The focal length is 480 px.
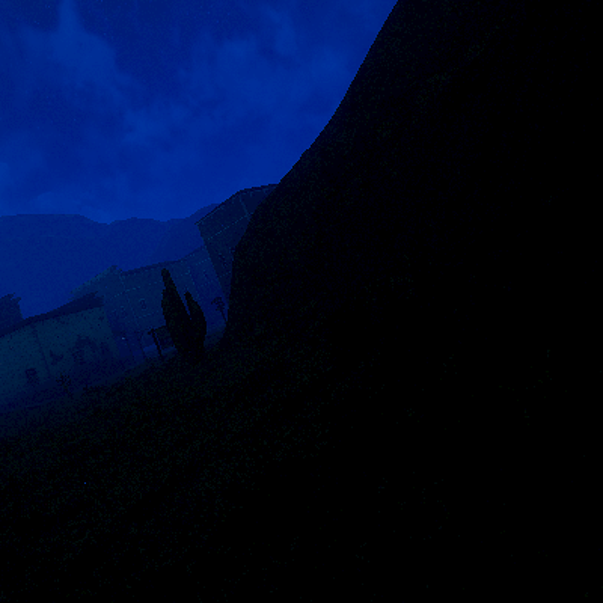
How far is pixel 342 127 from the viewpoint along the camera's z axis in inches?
682

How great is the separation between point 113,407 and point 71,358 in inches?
1317

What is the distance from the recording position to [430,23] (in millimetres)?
14425

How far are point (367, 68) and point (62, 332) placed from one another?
39.8 meters

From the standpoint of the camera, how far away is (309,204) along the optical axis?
16.9 metres

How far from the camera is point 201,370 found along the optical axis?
54.7ft

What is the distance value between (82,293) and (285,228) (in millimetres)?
60979

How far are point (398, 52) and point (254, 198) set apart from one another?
2940 cm

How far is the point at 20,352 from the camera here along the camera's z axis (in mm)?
42946

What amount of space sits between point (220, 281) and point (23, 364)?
2000 cm

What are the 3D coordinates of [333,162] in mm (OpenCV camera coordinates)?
(1119, -4917, 16721)

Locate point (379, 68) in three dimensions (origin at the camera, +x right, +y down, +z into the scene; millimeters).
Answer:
(2700, -8129, 16391)

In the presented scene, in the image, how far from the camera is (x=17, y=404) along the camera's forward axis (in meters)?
44.0

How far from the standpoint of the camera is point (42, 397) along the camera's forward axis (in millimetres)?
43056

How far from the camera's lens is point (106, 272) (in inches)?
2544

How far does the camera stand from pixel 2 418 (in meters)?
31.3

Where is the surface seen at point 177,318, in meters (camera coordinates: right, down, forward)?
(-4.90, 0.66, 18.68)

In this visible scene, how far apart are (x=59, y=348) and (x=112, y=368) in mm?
5269
